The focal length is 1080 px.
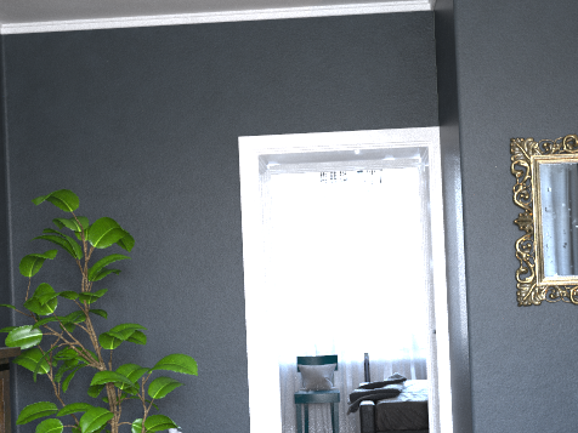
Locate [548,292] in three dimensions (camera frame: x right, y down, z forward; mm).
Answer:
(1187, 351, 4908)

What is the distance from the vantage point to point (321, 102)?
20.3 ft

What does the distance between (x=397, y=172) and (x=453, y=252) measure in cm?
520

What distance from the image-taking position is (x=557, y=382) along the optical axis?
4.88 metres

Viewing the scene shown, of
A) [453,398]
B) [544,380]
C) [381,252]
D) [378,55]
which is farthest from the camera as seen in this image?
[381,252]

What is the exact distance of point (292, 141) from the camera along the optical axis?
6.15 metres

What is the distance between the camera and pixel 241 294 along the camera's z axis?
6.14 meters

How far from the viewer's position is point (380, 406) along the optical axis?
7.86 meters

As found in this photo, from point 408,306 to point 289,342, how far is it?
1231mm

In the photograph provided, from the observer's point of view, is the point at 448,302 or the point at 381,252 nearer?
the point at 448,302

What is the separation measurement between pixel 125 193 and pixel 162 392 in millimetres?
1529

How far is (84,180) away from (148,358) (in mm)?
1094

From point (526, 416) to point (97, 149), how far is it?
9.51ft

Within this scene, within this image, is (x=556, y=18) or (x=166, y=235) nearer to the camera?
(x=556, y=18)

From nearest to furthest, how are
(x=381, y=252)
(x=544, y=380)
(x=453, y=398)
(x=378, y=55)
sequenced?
(x=544, y=380) → (x=453, y=398) → (x=378, y=55) → (x=381, y=252)

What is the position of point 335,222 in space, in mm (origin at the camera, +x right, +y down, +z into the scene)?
(462, 64, 10646)

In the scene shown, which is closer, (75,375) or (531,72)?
(531,72)

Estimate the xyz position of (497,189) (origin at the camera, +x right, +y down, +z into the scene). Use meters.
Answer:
(0.96, -0.12, 4.96)

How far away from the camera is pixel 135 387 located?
491cm

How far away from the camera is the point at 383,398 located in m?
8.09

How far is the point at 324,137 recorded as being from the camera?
6.14 m

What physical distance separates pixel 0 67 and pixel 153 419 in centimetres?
248

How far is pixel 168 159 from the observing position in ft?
20.4
